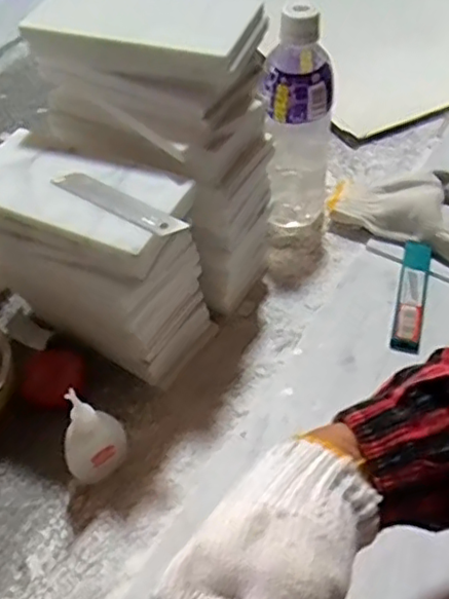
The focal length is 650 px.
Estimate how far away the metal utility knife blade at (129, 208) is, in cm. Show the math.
Opposite edges: (61, 176), (179, 232)
True span ~ 8.6 cm
Span in the image = sqrt((179 - 61)**2 + (232 - 176)**2) = 131 px
Depth = focal length * true span / span in the image = 650 * 8.6 / 131 = 42.7 cm
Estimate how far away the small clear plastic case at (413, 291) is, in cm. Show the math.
Opposite edges: (419, 242), (403, 352)
True span ~ 9.9 cm
Span in the image = sqrt((419 - 403)**2 + (352 - 242)**2) = 111 px
Depth = focal length * true span / span in the image = 650 * 9.9 / 111 = 58.0 cm
